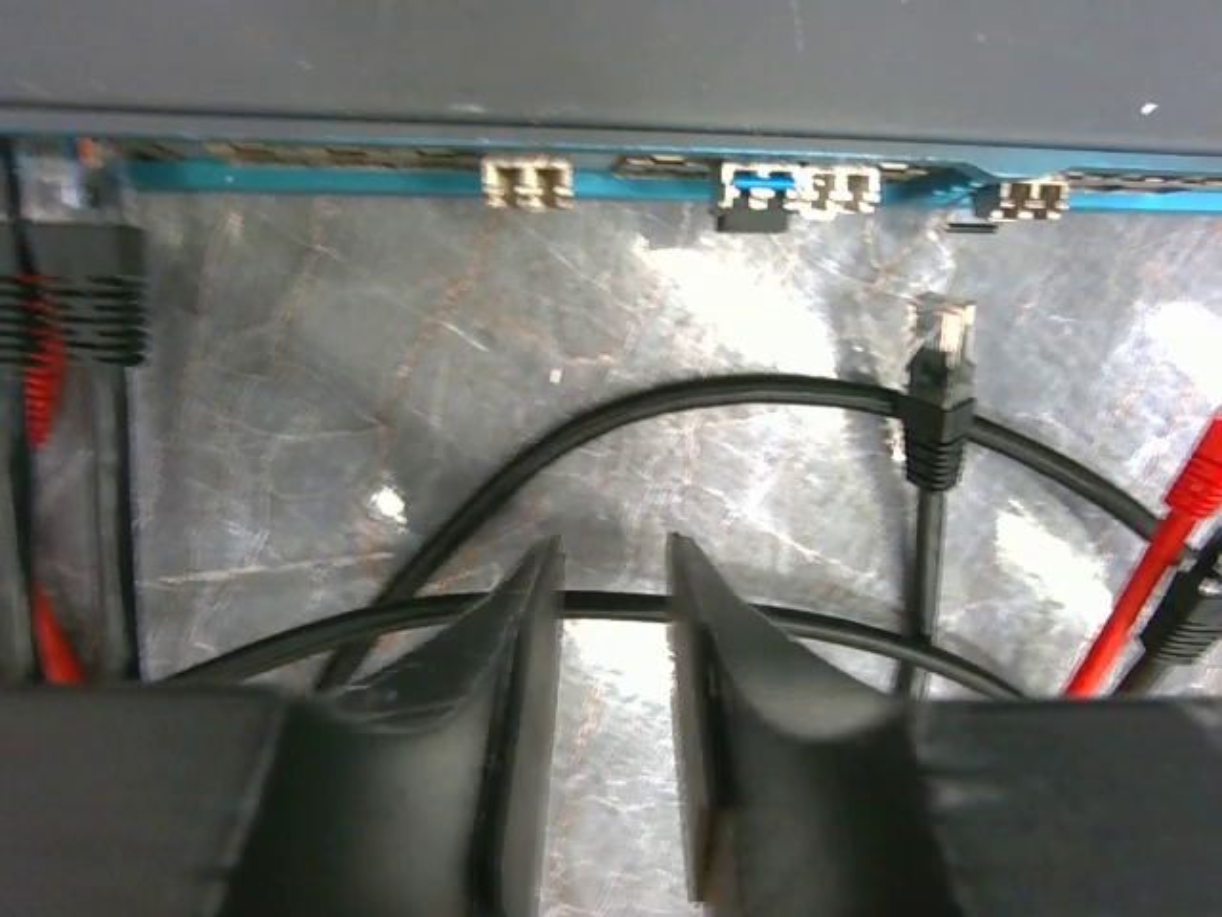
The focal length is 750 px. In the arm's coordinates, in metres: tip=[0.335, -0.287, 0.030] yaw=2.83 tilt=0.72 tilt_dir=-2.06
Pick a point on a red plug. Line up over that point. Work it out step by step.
Red plug: at (1194, 497)
Going straight down, the gripper lands at: (601, 530)
Error right in the image ≈ 0.114 m
Error up in the image ≈ 0.011 m
Image right, in the arm's axes = (cos(yaw), sin(yaw)) = (cos(2.83), sin(2.83)) = (-0.952, 0.307)
Image up, in the arm's axes = (-sin(yaw), cos(yaw)) = (-0.307, -0.952)
Move = error right × image right + error up × image up = 0.114 × (-0.952, 0.307) + 0.011 × (-0.307, -0.952) = (-0.112, 0.025) m
New position = tip + move = (0.335, -0.287) + (-0.112, 0.025) = (0.223, -0.262) m
Length of the move = √((-0.112)² + 0.025²) = 0.115 m
Lined up before the move (within 0.02 m)? 0.115 ≥ 0.02, so no
